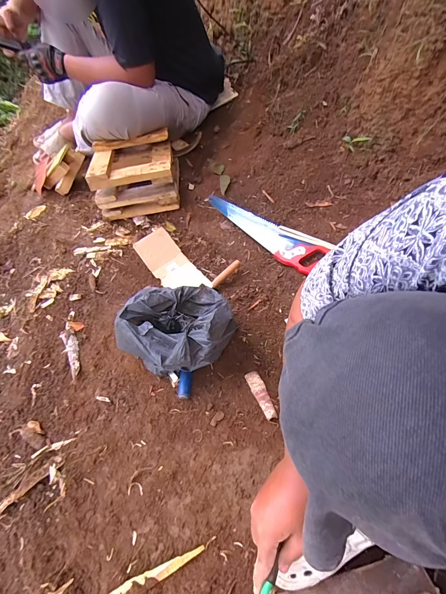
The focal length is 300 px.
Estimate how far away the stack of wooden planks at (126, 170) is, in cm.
96.3
